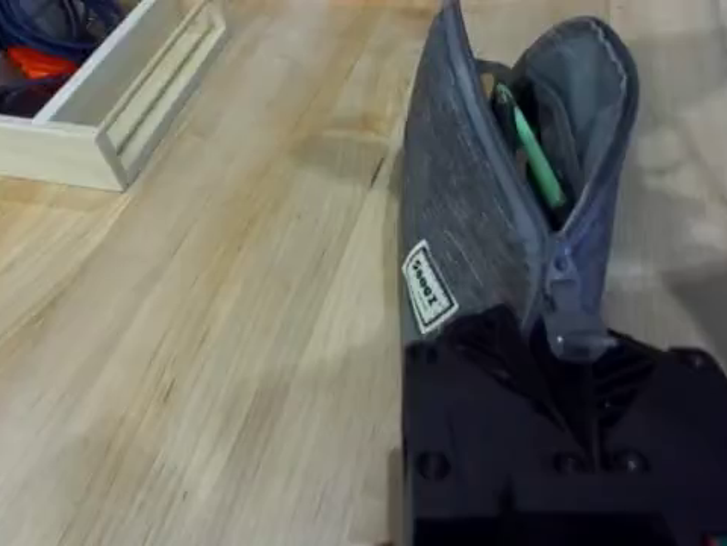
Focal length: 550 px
**Question:** What's the camera's distance to the point at 167,53? No need to be exact.
**Answer:** 40 centimeters

**Question:** The point at 62,172 and the point at 726,181: distance? No need to be exact.
**Answer:** 40 centimeters

**Question:** Does the point at 176,55 lie beyond 90 centimeters of the camera? Write 1 for yes and 0 for no.
**Answer:** 0

**Question:** Can you estimate how far the point at 167,53 is from the point at 226,281? No need to be exact.
**Answer:** 20 centimeters

